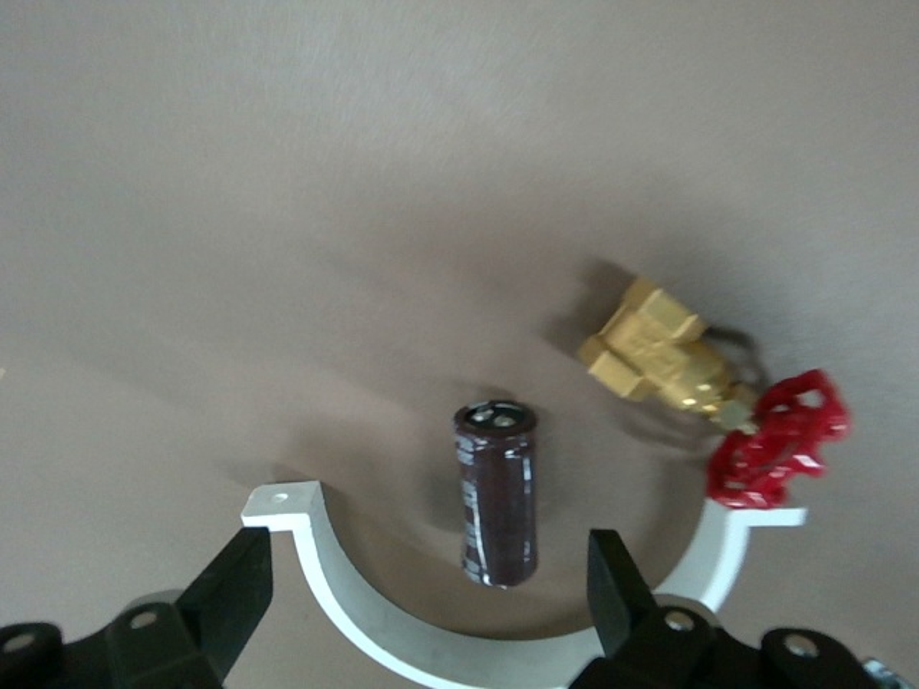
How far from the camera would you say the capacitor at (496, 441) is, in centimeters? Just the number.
18.5
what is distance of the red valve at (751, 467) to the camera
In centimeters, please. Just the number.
16.6
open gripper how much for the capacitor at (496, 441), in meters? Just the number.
0.025
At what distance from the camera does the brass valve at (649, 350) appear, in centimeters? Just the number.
17.5
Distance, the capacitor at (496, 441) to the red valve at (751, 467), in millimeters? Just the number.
78
